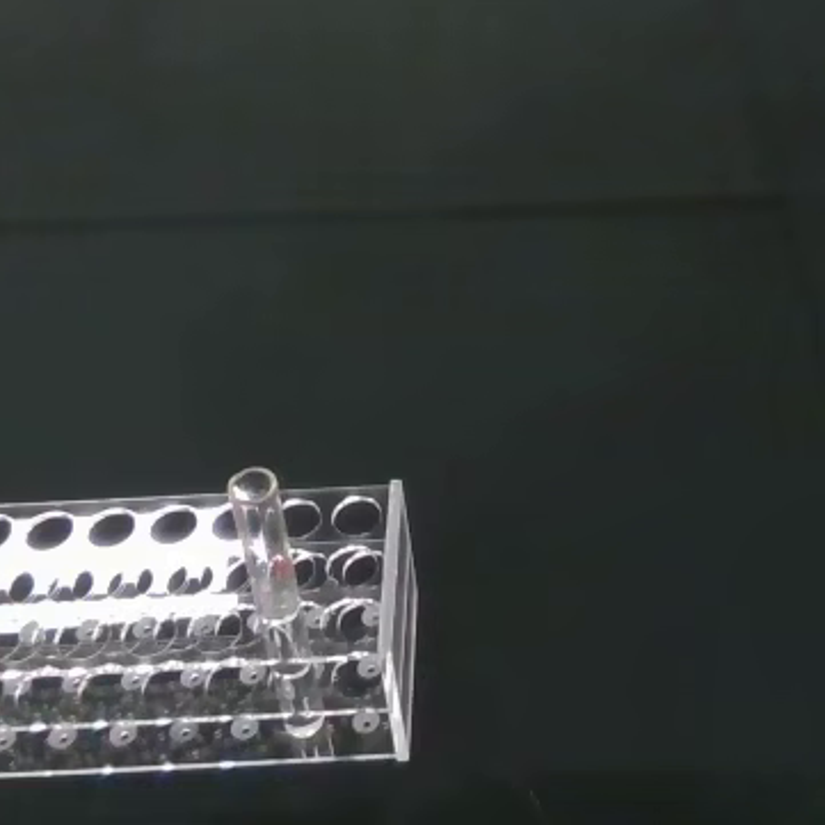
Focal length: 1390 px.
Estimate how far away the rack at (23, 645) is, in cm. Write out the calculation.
Physical size ≈ 10.4 cm
Edge pixels: (109, 502), (120, 772)
Size in the image = sqrt((120 - 109)^2 + (772 - 502)^2) = 270 px
Distance = focal length * physical size / size in the image = 1390 * 10.4 / 270 = 53.5 cm
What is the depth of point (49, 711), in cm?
54.5
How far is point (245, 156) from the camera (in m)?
0.841
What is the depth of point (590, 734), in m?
0.551
